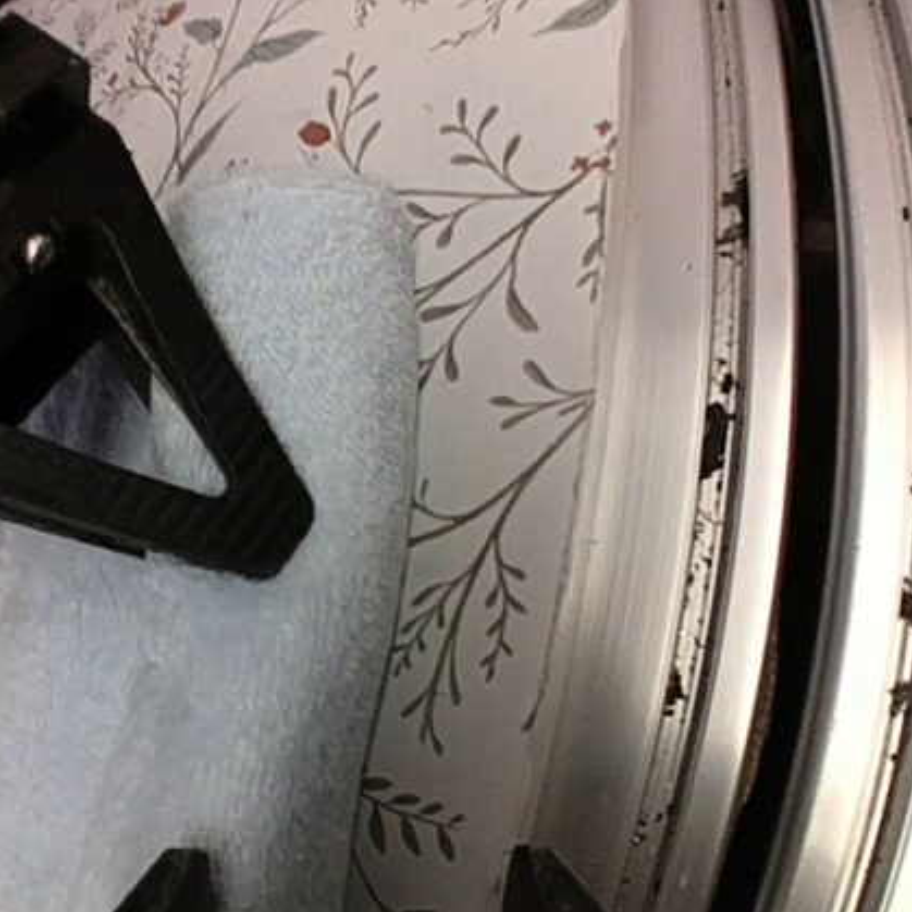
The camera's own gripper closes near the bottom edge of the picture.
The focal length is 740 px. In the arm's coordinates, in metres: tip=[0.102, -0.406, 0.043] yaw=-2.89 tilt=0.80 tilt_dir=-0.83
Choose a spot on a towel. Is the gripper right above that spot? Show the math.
Towel: pixel (62, 708)
Going straight down, the gripper lands at: (448, 835)
Gap right in the picture ≈ -0.083 m
Gap up in the picture ≈ 0.021 m
Picture right, in the arm's axes = (cos(yaw), sin(yaw)) = (cos(-2.89), sin(-2.89)) = (-0.969, -0.249)
Picture up, in the arm's axes = (-sin(yaw), cos(yaw)) = (0.249, -0.969)
Move = gap right × picture right + gap up × picture up = -0.083 × (-0.969, -0.249) + 0.021 × (0.249, -0.969) = (0.086, 0.000) m
Goal = tip + move = (0.102, -0.406) + (0.086, 0.000) = (0.188, -0.406) m
Length of the move = √(0.086² + 0.000²) = 0.086 m
Lined up (within 0.02 m)? 0.086 ≥ 0.02, so no
